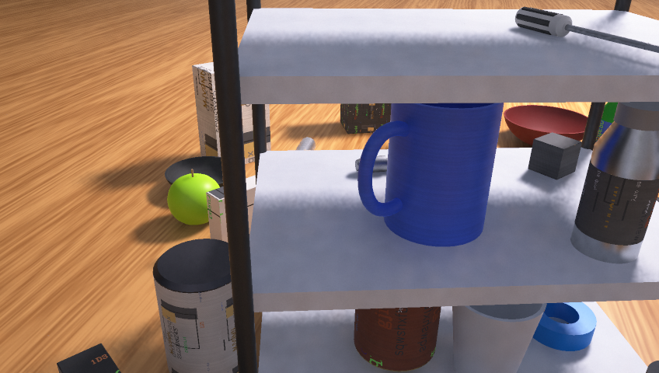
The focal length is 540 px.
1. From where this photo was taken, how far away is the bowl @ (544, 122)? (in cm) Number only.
103.0
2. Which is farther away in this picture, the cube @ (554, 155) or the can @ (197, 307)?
cube
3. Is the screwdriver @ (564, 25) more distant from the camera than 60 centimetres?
no
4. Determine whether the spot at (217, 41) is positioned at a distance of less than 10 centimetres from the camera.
no
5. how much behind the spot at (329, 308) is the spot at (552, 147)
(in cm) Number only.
13.9
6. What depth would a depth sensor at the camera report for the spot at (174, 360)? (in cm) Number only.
45.0
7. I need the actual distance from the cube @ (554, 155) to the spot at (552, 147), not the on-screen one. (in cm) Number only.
0.8
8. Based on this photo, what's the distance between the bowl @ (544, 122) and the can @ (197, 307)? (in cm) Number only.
82.9
